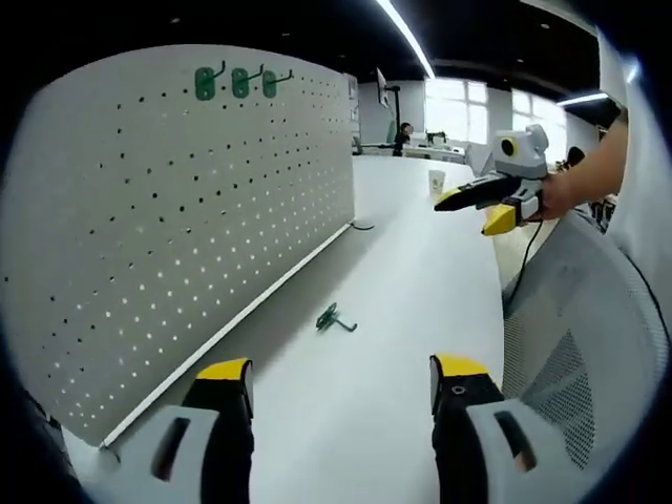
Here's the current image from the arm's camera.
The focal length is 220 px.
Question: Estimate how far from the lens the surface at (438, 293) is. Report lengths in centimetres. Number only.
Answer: 32.0

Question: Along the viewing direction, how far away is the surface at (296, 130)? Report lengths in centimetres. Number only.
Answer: 30.7

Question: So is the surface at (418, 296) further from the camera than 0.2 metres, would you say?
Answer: Yes

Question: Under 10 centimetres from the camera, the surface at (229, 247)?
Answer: No

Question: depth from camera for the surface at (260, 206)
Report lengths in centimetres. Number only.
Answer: 28.9

